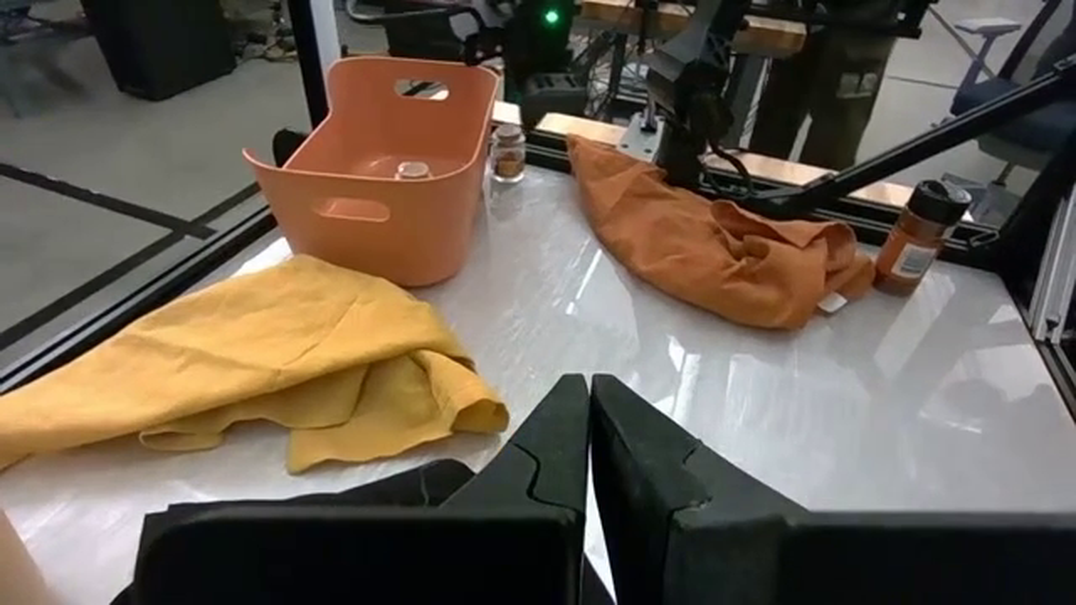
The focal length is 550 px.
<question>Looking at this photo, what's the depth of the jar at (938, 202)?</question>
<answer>The jar at (938, 202) is at a depth of 48.9 centimeters.</answer>
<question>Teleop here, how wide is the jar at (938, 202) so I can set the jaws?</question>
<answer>The estimated width of the jar at (938, 202) is 4.3 centimeters.</answer>
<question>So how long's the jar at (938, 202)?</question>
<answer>Judging from the image, the jar at (938, 202) is about 11.2 centimeters long.</answer>
